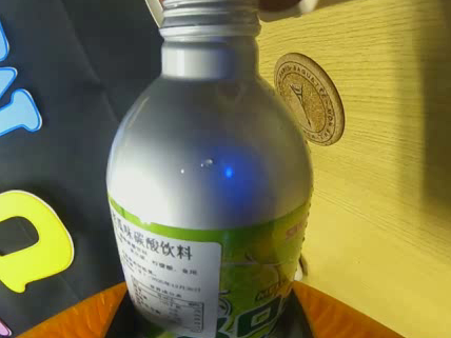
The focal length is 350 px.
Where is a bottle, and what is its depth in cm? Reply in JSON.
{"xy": [208, 160], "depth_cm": 8.2}
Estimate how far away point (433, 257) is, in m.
0.298
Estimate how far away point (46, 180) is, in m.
0.715
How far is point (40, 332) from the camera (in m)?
0.095
